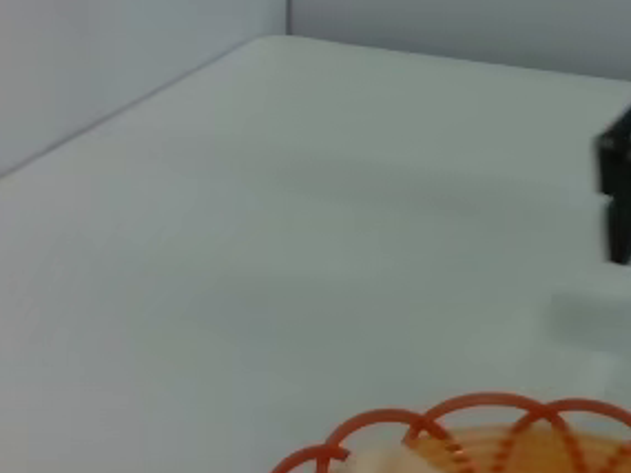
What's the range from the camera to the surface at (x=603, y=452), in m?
0.425
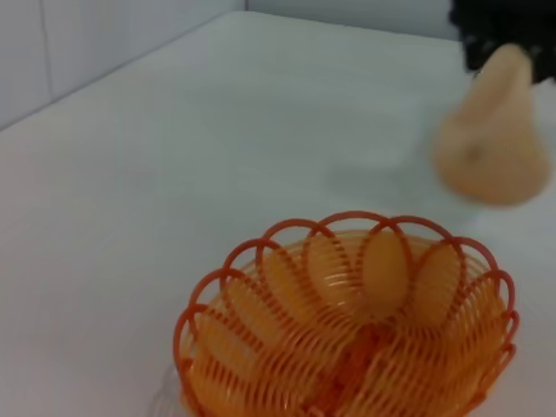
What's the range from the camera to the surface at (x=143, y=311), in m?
0.415
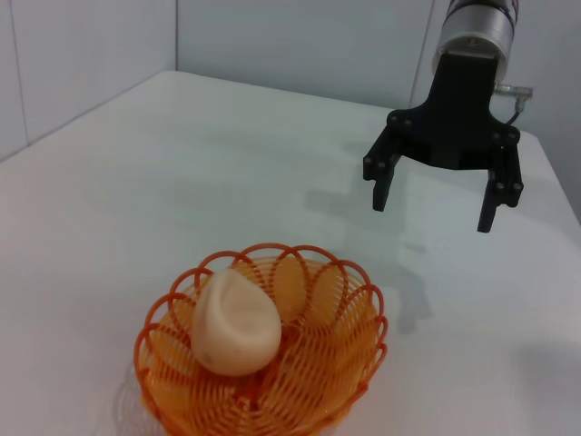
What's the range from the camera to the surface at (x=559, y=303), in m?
0.466
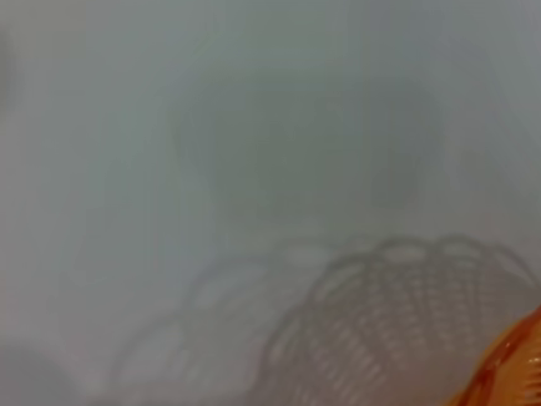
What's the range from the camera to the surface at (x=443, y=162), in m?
0.292
